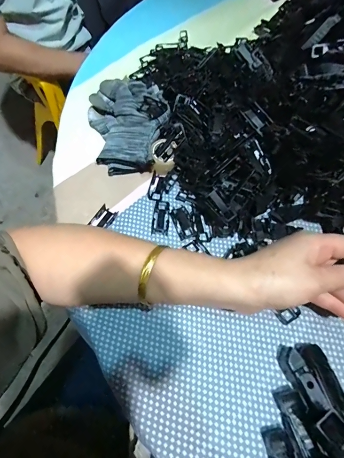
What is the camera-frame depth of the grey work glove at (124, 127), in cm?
37.5
